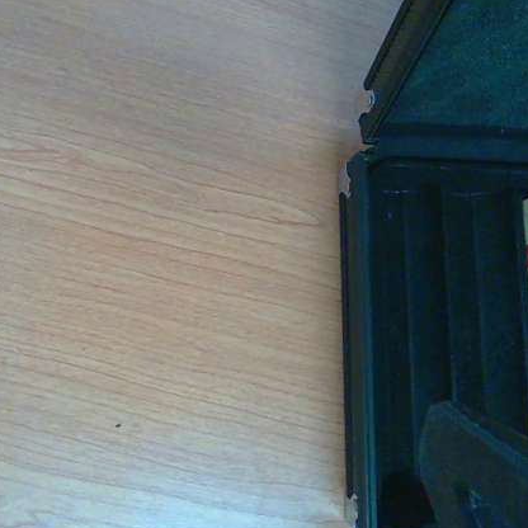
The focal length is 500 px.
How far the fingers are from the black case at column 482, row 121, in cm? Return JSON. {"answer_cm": 25}
